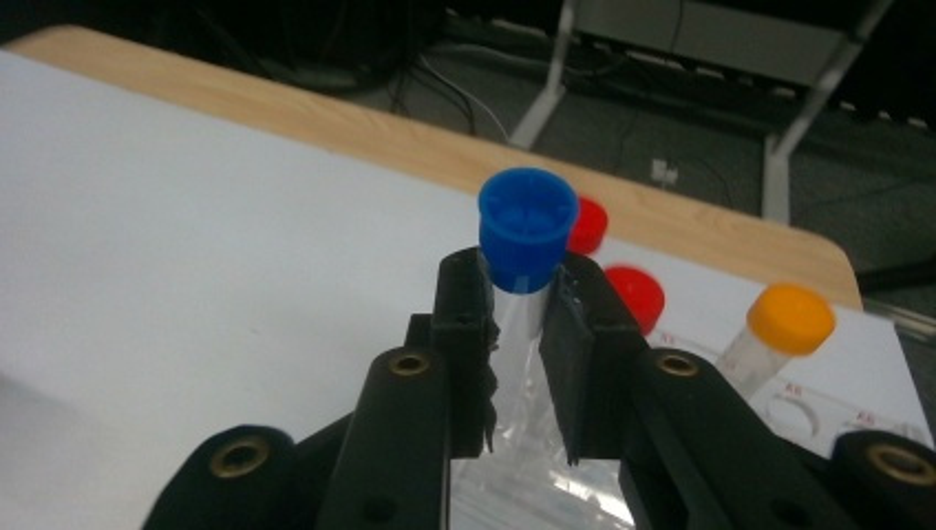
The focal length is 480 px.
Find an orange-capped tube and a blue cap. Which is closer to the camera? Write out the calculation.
Orange-capped tube: pixel (786, 321), depth ≈ 14.0 cm
Blue cap: pixel (528, 226), depth ≈ 6.6 cm
Depths: 6.6 < 14.0
Closer to the camera: blue cap
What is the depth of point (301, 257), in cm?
30.1
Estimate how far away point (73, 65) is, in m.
0.470
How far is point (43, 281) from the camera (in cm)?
27.4
